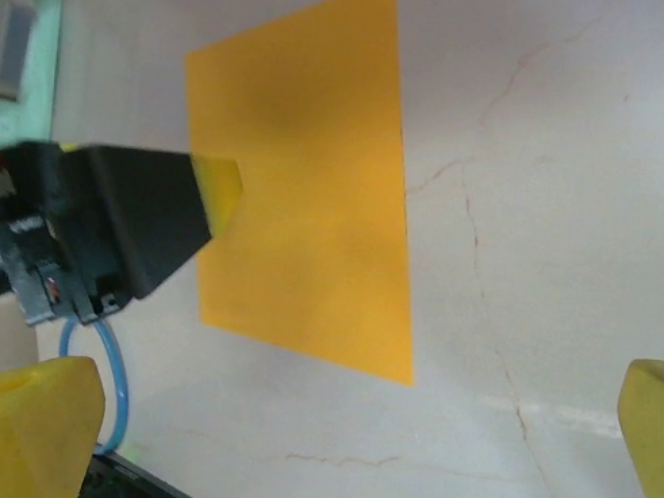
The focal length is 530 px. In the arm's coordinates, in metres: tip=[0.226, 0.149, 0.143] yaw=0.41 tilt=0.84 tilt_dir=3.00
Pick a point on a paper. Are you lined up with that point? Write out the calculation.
Paper: at (295, 96)
Where the gripper would land if it went straight down: (613, 273)
Offset right in the picture: about -0.172 m
Offset up in the picture: about 0.075 m
Picture right, in the arm's axes = (cos(yaw), sin(yaw)) = (cos(0.41), sin(0.41)) = (0.917, 0.399)
Picture up, in the arm's axes = (-sin(yaw), cos(yaw)) = (-0.399, 0.917)
Move = offset right * picture right + offset up * picture up = -0.172 * (0.917, 0.399) + 0.075 * (-0.399, 0.917) = (-0.188, 0.000) m
New position = tip + move = (0.226, 0.149) + (-0.188, 0.000) = (0.038, 0.149) m
Length of the move = sqrt((-0.188)^2 + 0.000^2) = 0.188 m
Lined up (within 0.02 m)? 0.188 >= 0.02, so no
